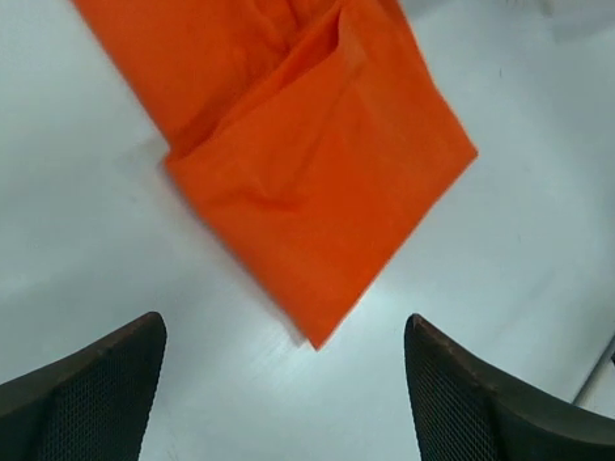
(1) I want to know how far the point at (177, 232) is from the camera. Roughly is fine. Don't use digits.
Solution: three hundred one millimetres
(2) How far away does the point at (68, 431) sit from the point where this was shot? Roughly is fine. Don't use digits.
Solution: eighty-seven millimetres
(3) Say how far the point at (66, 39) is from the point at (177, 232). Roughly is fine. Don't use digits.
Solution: one hundred eighteen millimetres
